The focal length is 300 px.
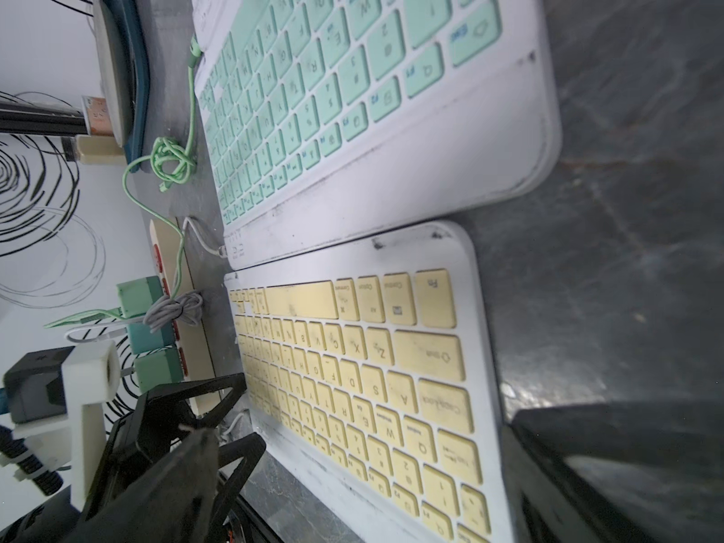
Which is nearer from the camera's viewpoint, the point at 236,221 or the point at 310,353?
the point at 310,353

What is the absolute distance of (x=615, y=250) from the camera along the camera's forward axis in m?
0.068

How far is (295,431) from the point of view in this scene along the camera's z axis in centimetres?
21.4

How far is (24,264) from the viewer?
602 mm

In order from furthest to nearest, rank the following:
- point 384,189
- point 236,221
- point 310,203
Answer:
point 236,221 → point 310,203 → point 384,189

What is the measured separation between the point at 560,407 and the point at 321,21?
0.150m

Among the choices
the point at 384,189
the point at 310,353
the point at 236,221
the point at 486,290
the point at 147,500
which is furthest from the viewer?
the point at 236,221

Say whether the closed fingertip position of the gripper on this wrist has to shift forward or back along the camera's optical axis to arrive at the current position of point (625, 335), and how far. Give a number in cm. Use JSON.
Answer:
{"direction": "back", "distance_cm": 2.6}

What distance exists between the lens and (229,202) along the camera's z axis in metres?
0.234

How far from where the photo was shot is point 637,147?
6.2 cm

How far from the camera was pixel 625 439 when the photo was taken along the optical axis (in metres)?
0.072

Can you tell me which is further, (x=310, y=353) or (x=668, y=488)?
(x=310, y=353)

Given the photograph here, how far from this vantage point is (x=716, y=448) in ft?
0.201

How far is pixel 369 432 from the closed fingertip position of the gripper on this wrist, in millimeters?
54

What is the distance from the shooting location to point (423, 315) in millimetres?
108

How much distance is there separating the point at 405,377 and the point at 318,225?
7.6 centimetres

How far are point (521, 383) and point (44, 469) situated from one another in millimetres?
281

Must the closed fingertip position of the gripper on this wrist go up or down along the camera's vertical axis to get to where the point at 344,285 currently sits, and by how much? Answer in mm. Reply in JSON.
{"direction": "up", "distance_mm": 45}

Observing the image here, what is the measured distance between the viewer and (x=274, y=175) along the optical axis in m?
0.171

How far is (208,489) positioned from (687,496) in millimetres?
117

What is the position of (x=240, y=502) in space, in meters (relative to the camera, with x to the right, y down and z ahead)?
(-0.160, 0.284, 0.398)

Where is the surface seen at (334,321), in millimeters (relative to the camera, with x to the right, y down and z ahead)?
(-14, 23, 151)

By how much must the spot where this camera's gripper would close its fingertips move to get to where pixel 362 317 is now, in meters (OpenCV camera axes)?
(0.001, -0.032, 0.038)

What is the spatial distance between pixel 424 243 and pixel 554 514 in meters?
0.073

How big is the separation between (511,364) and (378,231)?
6.2cm

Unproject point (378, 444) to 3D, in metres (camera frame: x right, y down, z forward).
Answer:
(0.007, 0.074, 0.141)

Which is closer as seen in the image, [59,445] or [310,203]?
[310,203]
